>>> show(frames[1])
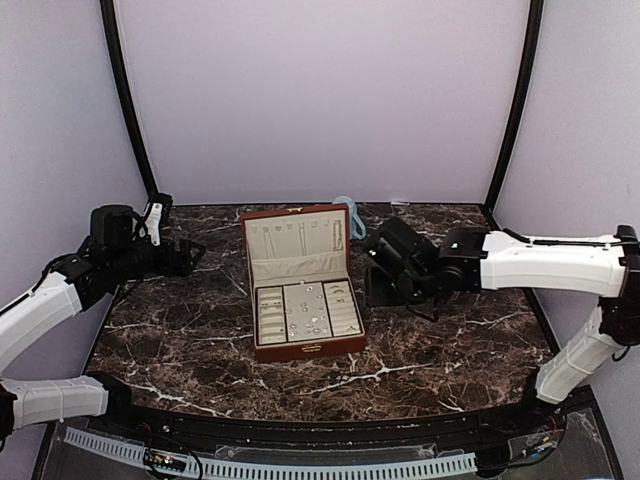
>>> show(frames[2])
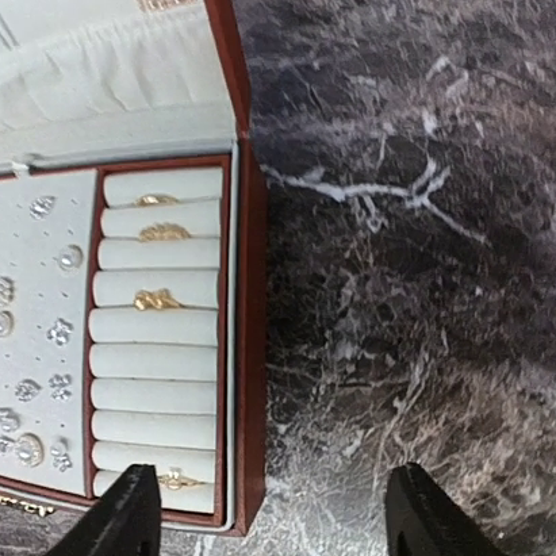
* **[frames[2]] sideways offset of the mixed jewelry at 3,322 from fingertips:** Left 12.6 centimetres
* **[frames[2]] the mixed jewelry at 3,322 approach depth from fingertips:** 9.6 centimetres
